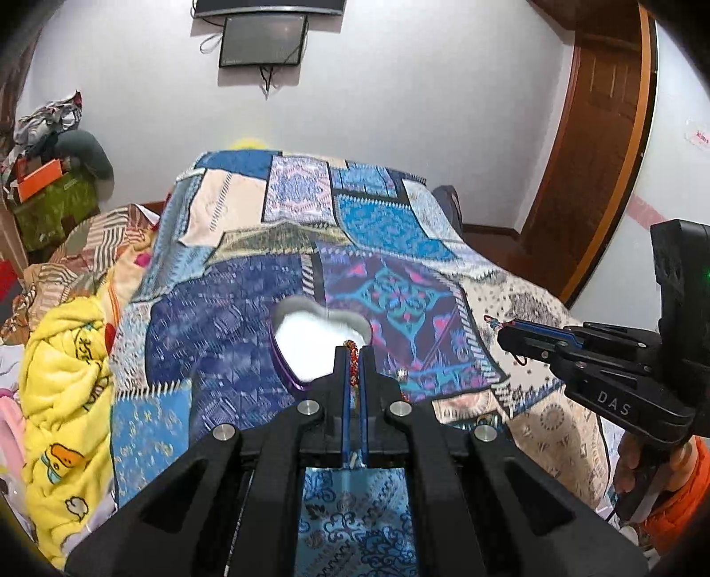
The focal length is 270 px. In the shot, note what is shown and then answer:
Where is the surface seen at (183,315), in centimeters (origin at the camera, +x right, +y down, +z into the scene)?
(-19.3, 3.3, 26.0)

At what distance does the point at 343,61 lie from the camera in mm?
1041

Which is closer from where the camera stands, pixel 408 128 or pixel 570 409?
pixel 570 409

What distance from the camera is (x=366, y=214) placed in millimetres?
669

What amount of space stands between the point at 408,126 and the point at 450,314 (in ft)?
4.646

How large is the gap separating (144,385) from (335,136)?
4.736ft

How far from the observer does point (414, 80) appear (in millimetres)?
1177

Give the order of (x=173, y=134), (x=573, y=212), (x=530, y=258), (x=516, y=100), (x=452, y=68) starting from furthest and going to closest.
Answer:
1. (x=530, y=258)
2. (x=573, y=212)
3. (x=516, y=100)
4. (x=452, y=68)
5. (x=173, y=134)

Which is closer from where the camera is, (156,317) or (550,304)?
(156,317)

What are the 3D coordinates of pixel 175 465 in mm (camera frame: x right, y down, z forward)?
(-47, 47, 48)

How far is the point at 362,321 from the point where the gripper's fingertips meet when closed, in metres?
0.147

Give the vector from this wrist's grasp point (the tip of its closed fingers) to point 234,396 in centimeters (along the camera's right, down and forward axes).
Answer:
(-10.7, 6.3, 8.0)

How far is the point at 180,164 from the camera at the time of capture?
115.3 centimetres

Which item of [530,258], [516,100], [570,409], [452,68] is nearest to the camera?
[570,409]

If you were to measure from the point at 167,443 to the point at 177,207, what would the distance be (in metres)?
0.502

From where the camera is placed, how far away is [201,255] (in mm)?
372

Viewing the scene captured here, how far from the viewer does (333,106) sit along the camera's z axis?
1.203 m

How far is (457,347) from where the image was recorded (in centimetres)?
31.8

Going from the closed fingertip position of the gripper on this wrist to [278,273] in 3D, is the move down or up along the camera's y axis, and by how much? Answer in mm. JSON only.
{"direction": "up", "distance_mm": 50}

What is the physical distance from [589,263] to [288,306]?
1.294 metres

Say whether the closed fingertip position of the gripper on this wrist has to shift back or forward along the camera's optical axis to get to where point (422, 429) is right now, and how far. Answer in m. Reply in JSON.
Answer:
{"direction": "back", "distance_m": 0.062}

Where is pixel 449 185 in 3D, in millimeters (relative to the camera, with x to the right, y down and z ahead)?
(601, -646, 1597)

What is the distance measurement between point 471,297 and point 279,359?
278 mm

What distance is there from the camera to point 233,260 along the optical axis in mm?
332

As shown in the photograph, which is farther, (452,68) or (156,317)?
(452,68)

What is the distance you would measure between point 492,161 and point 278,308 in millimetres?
1942

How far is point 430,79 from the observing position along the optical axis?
1.180m
